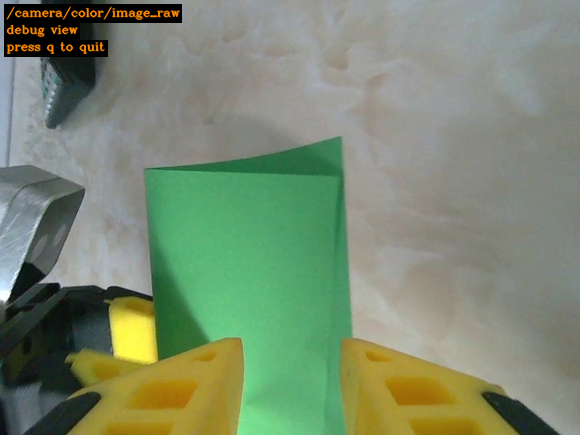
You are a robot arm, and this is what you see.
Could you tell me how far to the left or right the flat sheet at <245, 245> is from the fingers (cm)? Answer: 1.8cm left
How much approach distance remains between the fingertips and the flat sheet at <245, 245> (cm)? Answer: 5.5cm
